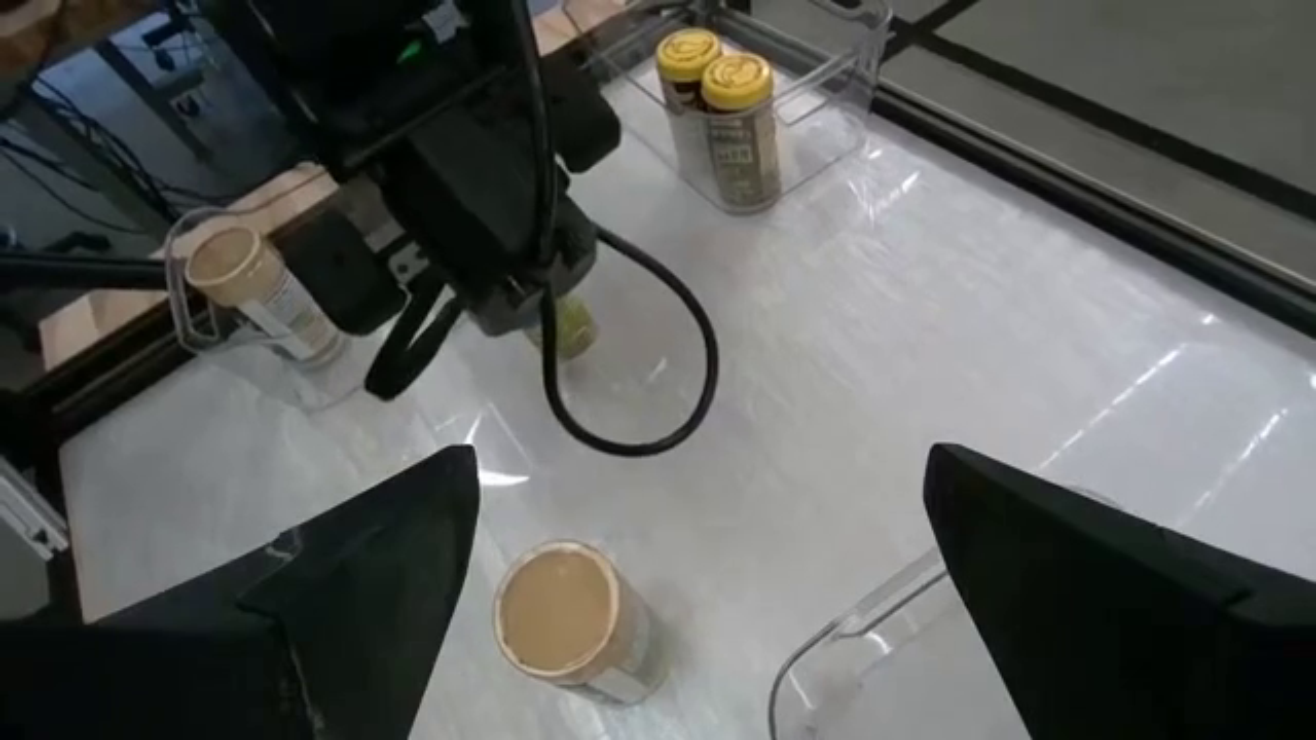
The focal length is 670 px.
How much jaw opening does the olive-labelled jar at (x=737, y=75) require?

4.8 cm

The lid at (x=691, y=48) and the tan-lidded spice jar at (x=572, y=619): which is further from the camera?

the lid

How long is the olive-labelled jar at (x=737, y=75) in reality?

11.8 cm

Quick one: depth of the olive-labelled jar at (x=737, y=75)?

46.1 cm

